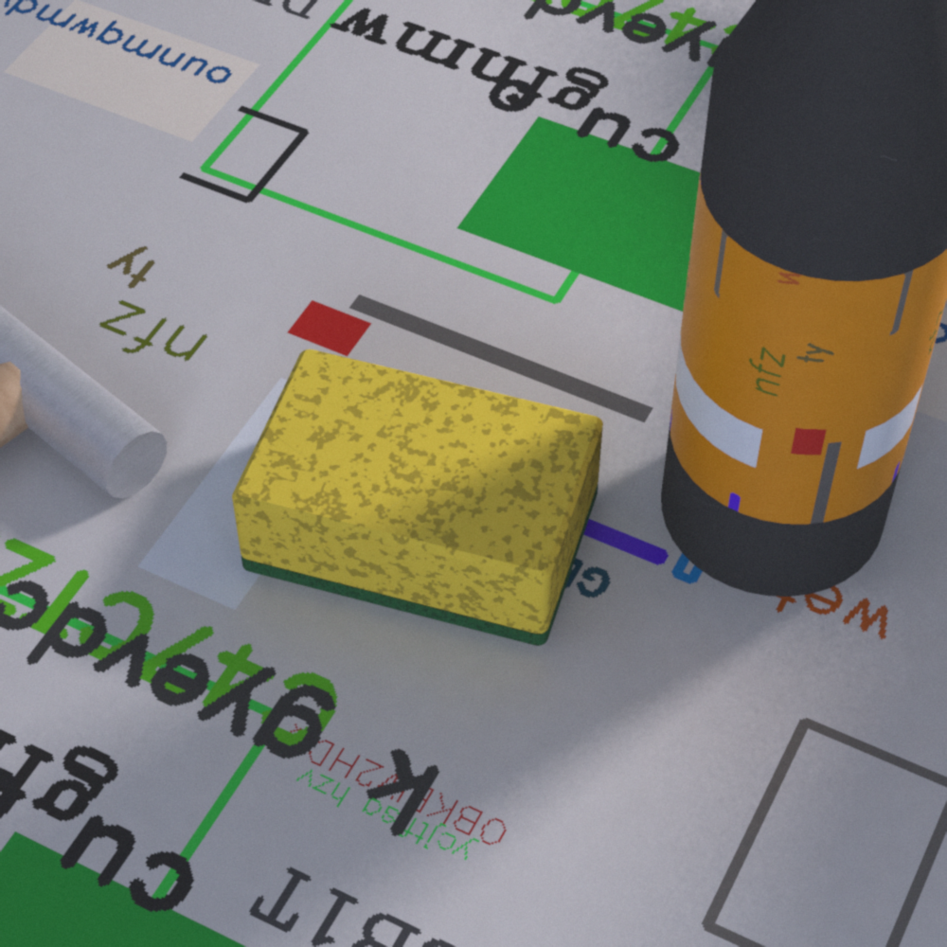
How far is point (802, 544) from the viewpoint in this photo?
25.26 inches

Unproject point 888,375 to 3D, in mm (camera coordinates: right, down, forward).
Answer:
(120, -28, 584)

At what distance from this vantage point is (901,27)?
49.9cm

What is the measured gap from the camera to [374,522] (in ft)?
2.08

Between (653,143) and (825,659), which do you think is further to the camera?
(653,143)

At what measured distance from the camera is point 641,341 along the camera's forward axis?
73.4 cm

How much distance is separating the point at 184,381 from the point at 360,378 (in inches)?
3.30

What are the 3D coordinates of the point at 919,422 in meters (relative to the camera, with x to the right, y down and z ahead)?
(0.157, -0.018, 0.710)

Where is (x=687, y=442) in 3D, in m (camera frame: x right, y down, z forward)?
(0.068, -0.010, 0.636)

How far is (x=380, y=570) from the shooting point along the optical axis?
2.116 ft

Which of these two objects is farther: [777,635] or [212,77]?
[212,77]

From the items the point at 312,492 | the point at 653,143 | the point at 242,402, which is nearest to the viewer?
the point at 312,492

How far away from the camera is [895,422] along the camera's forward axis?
60.9cm

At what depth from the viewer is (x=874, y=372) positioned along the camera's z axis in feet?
1.90

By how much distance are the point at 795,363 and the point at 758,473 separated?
5.4 cm

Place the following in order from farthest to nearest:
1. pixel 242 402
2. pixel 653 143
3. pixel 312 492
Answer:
pixel 653 143 > pixel 242 402 > pixel 312 492

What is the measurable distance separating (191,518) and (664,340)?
184 mm

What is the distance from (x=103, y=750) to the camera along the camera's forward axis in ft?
2.06

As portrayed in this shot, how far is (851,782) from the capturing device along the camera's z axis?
0.62m

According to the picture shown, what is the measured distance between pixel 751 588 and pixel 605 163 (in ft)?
0.68

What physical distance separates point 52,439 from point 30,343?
1.48 inches
